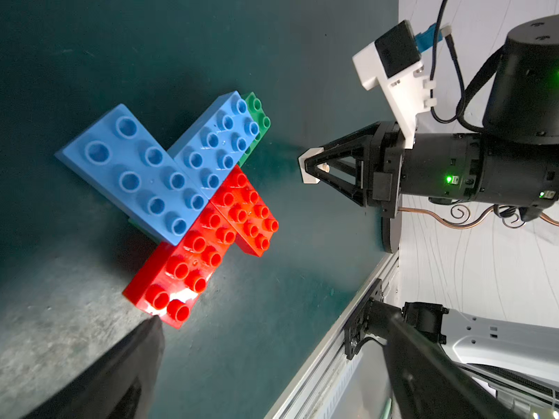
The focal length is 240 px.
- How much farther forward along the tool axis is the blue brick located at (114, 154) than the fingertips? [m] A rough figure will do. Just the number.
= 0.04
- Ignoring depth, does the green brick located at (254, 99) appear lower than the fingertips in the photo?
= no
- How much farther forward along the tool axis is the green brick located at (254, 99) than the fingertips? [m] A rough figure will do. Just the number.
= 0.13
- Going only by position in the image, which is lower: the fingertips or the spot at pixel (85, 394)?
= the spot at pixel (85, 394)
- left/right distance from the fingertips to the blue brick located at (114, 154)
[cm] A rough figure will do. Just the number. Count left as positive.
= +7
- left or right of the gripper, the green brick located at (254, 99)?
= left
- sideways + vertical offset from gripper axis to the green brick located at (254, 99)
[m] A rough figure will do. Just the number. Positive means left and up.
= (+0.02, +0.07)
